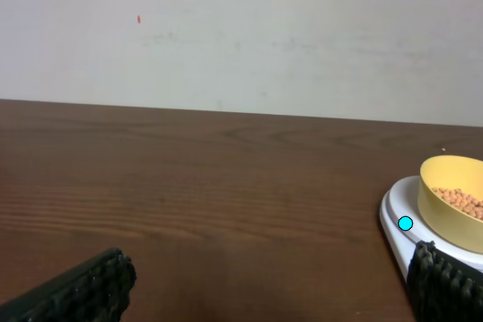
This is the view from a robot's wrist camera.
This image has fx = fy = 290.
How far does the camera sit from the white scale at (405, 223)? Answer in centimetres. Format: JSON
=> {"estimate_cm": 30.5}
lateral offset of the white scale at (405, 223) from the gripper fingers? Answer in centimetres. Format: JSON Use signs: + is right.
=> {"right_cm": 14.0}
